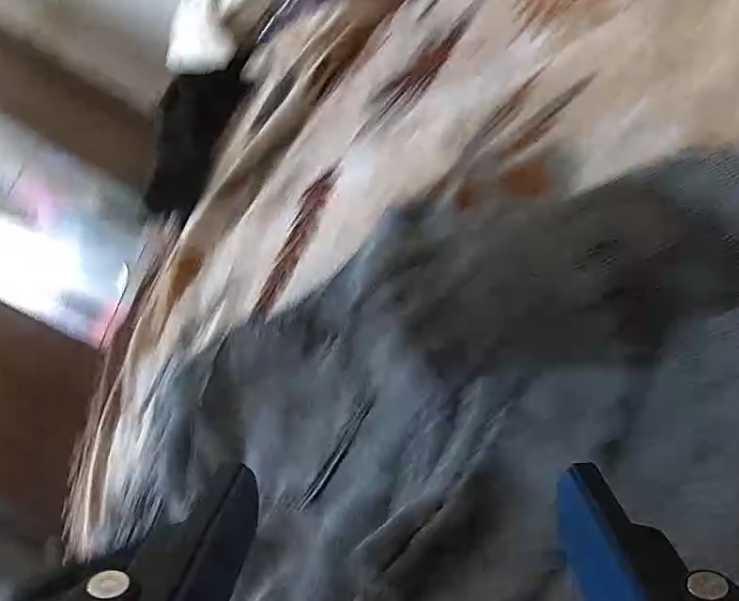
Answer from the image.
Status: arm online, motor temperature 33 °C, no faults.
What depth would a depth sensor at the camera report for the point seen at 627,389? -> About 0.164m.
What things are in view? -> Two gripper jaws, a dark grey cloth, a pale patterned fabric with reddish-brown marks, and a black and white item in the blurry background.
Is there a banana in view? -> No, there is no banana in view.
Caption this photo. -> Gripper over grey cloth on patterned bedding
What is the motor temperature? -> 33 °C
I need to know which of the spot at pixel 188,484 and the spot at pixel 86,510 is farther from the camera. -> The spot at pixel 86,510 lies farther out.
